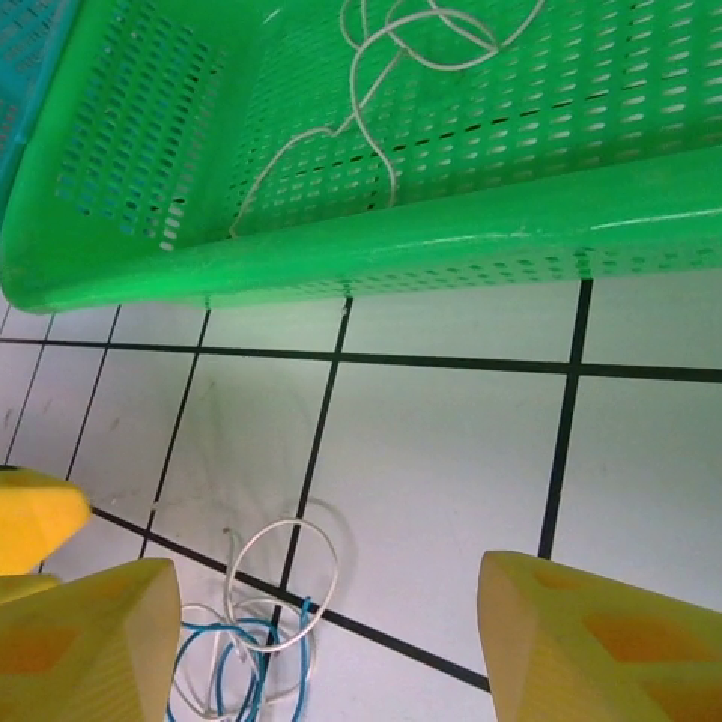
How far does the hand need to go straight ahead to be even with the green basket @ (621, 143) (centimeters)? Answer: 14.0
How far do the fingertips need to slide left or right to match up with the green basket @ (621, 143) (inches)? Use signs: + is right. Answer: 3.9
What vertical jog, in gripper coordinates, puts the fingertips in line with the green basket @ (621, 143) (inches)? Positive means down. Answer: -2.0
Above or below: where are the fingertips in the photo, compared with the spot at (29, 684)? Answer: above
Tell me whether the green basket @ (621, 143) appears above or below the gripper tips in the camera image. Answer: above
